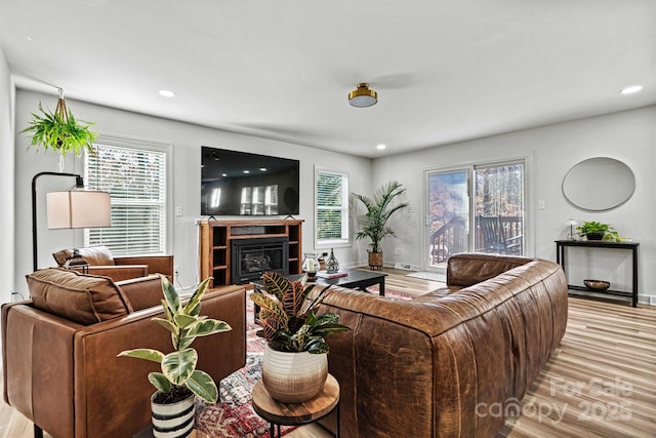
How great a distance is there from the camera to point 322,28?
217cm

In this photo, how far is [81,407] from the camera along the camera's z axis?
1.12 meters

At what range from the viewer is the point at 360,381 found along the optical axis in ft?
4.07

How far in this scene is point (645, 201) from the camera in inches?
149

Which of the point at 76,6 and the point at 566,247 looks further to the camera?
the point at 566,247

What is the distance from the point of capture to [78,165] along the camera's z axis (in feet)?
11.5

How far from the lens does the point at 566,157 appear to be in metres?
4.32

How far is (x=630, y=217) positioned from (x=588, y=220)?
40cm

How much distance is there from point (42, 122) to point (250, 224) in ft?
8.34

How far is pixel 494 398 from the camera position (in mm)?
1224

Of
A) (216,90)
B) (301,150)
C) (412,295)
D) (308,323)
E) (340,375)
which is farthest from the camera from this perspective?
(301,150)

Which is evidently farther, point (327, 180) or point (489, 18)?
point (327, 180)

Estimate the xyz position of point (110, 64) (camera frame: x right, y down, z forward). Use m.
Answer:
(-1.81, -1.28, 2.64)

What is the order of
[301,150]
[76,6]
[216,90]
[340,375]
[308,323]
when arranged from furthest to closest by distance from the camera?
1. [301,150]
2. [216,90]
3. [76,6]
4. [340,375]
5. [308,323]

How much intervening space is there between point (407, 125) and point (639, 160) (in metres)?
2.76

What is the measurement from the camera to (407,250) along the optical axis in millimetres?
6277

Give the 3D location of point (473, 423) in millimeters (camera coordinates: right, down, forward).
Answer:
(499, 701, 1094)

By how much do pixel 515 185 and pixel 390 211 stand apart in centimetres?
227

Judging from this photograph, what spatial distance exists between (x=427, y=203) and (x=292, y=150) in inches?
105

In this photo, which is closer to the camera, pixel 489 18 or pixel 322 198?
pixel 489 18

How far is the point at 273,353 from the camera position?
1.06 metres

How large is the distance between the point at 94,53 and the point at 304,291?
2.67 metres

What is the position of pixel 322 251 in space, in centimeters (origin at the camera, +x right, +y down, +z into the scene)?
(-11, 62, 603)
